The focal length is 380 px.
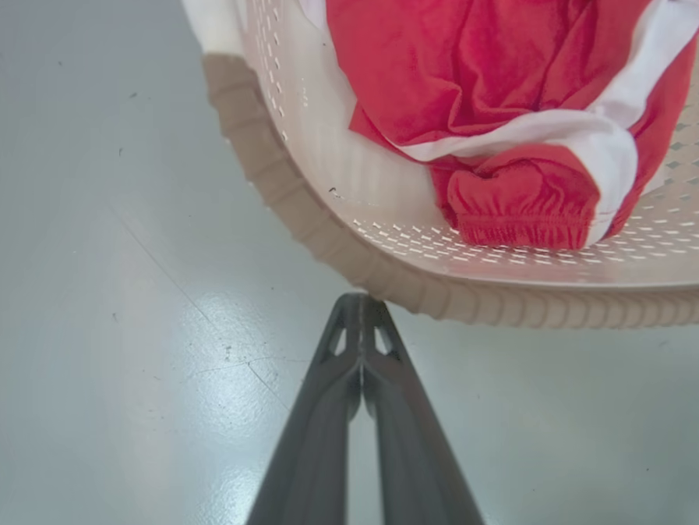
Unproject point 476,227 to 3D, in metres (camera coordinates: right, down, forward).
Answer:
(0.064, -0.018, 0.191)

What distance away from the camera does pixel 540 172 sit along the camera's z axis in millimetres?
171

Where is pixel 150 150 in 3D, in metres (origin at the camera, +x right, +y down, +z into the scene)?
(-0.116, -0.065, 0.229)

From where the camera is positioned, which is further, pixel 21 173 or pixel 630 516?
pixel 630 516

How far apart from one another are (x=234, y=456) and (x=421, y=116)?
25.7 centimetres

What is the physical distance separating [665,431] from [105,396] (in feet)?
1.57

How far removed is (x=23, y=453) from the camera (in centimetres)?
23.9

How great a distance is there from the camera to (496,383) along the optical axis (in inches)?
11.48

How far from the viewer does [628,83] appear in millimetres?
172

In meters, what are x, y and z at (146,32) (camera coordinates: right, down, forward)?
(-0.113, -0.129, 0.218)

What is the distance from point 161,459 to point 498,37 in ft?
1.10

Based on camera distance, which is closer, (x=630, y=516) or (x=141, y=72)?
(x=141, y=72)

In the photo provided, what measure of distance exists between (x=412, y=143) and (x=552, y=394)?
9.43 inches

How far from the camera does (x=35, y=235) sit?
0.22 meters

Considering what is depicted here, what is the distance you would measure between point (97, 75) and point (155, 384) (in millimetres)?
186

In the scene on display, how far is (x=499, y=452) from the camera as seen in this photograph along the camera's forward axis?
31.0 centimetres

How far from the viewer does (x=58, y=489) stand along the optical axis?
24.7 centimetres

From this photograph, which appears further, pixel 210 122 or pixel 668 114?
pixel 210 122

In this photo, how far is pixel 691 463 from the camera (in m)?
0.36

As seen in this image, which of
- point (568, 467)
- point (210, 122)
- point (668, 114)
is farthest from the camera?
point (568, 467)

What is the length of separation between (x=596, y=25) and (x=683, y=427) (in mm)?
386

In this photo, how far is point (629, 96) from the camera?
0.17 meters

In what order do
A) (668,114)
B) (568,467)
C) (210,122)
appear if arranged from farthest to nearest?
(568,467)
(210,122)
(668,114)
